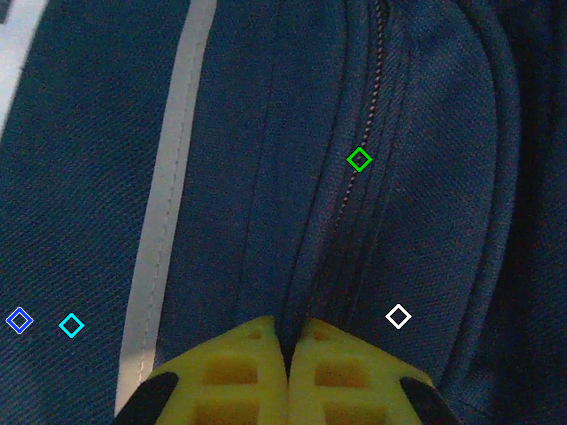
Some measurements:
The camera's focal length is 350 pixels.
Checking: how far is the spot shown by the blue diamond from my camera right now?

It's roughly 100 mm from the lens.

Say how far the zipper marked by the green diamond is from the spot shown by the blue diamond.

Close to 107 mm.

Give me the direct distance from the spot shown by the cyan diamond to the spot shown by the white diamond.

Close to 95 mm.

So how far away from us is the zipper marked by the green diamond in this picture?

That's 88 mm.

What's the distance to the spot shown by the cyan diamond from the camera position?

Somewhere near 100 mm.

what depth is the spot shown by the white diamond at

95 mm from the camera.

